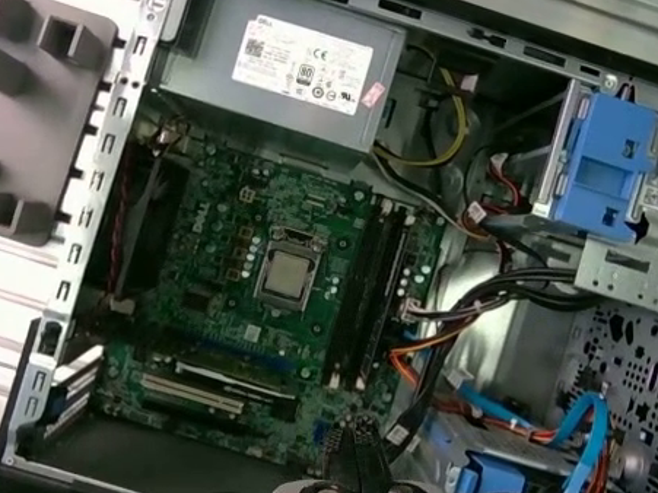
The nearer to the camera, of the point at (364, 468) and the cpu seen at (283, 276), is the point at (364, 468).
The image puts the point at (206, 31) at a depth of 34 centimetres.
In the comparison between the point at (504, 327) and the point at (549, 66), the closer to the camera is the point at (549, 66).
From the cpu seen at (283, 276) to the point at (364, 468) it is 35 centimetres.
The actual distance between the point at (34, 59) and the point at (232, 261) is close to 24 centimetres.
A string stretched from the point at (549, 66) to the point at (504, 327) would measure 25 centimetres.
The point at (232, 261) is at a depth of 48 centimetres.
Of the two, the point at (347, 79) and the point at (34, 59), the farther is the point at (34, 59).
